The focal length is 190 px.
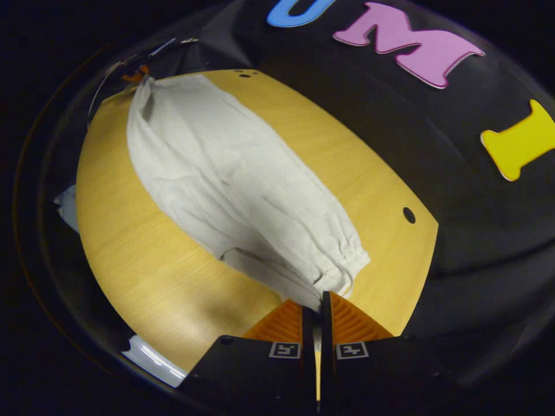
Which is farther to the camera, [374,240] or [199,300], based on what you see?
[374,240]

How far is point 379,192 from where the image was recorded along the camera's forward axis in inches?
15.22

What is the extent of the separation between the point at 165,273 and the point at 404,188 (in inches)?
23.33

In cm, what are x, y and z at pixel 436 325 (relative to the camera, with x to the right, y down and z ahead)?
(52.3, 48.1, 33.1)

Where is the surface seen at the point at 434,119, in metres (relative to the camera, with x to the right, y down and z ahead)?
(0.381, -0.270, 0.290)

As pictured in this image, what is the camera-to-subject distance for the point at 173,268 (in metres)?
0.189

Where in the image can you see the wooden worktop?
(134,248)

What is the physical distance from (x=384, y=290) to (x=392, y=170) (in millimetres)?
391

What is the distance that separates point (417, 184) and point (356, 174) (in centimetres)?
23.7

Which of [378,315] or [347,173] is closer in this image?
[378,315]

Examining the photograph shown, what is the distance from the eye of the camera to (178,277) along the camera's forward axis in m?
0.185

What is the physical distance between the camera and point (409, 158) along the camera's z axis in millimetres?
409

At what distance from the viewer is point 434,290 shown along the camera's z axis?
1.378 ft

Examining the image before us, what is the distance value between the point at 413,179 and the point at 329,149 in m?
0.286

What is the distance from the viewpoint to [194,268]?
19.8 centimetres

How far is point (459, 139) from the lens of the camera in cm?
26.1

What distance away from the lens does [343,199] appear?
1.105 ft
